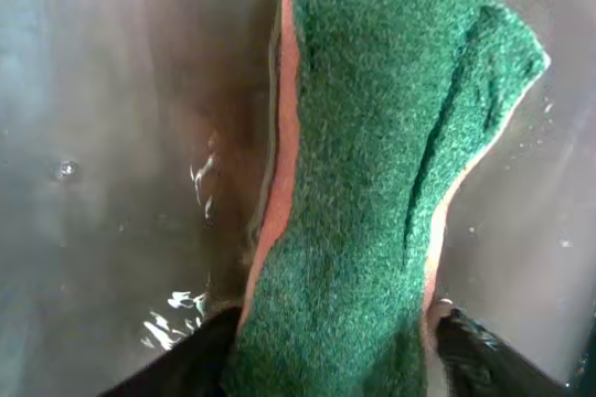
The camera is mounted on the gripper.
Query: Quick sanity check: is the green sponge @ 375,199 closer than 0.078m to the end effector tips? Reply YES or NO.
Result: YES
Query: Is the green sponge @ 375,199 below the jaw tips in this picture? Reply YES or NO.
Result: NO
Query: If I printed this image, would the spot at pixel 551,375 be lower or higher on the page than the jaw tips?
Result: lower
